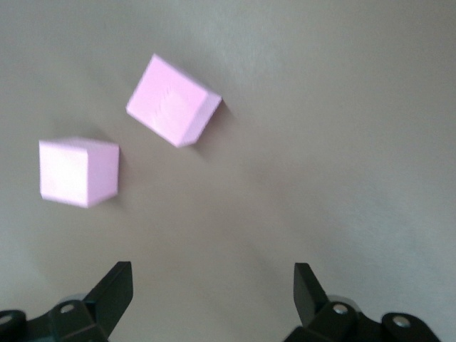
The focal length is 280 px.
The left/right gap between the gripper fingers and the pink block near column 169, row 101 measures five centimetres to the left.
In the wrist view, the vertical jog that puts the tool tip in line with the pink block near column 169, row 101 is twelve centimetres up.
